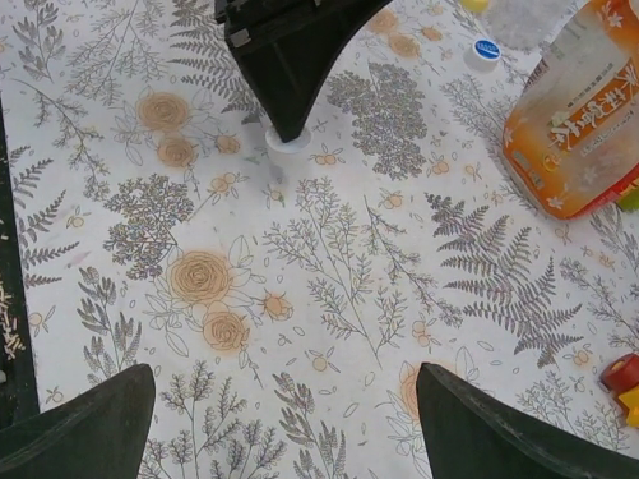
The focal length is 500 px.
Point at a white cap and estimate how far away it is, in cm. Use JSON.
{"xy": [484, 54], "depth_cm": 46.0}
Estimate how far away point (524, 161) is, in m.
0.399
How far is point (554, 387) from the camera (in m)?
0.345
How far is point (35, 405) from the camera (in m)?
0.287
